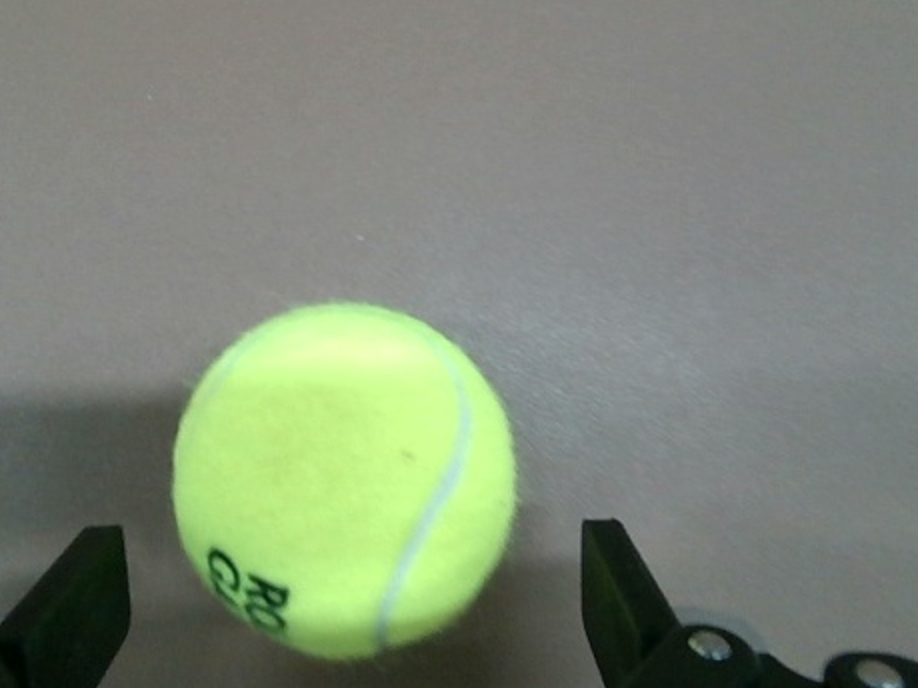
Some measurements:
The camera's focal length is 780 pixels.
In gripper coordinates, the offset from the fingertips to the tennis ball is 0.0 inches to the left, 1.0 inches up and 1.2 inches back.
